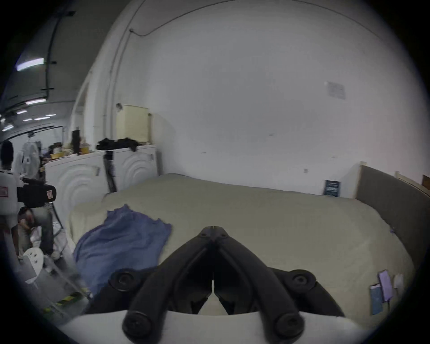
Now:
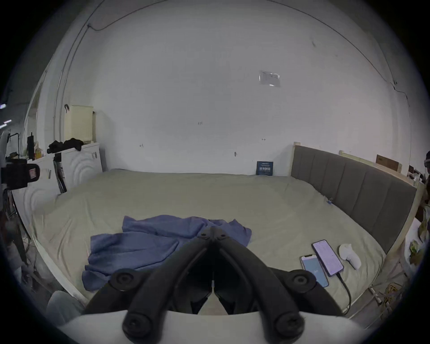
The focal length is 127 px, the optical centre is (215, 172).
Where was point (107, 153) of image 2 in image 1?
[163, 157]
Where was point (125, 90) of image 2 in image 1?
[184, 93]
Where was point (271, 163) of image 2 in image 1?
[339, 183]
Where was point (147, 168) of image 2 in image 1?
[207, 177]
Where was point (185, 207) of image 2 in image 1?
[267, 232]
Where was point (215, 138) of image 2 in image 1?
[285, 152]
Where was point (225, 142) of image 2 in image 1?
[296, 157]
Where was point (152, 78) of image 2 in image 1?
[215, 82]
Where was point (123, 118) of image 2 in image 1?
[184, 122]
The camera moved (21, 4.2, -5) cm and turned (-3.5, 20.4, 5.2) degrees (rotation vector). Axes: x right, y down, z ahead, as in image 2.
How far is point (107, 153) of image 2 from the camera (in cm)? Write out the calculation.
Same point in image 1: (163, 157)
Lens distortion: too large to triangulate
Depth by eye ≈ 122.6 cm
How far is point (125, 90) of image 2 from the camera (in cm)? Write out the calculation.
Same point in image 1: (184, 93)
Lens distortion: too large to triangulate
Depth by eye ≈ 101.5 cm
